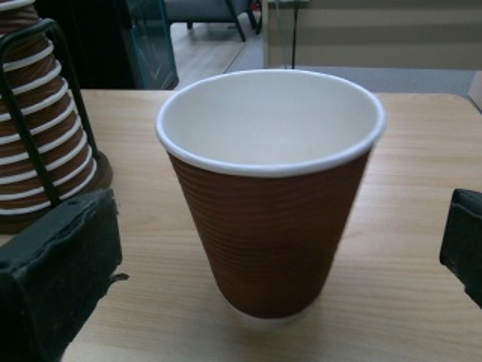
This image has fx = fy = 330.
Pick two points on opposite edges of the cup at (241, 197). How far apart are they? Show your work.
True size ≈ 10.8 cm
Edge pixels: (212, 273), (291, 69)
Size in the image = √((291 − 212)² + (273 − 69)²) = 219 px
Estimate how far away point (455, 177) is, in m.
0.26
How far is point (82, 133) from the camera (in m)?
0.25
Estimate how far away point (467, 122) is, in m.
0.33
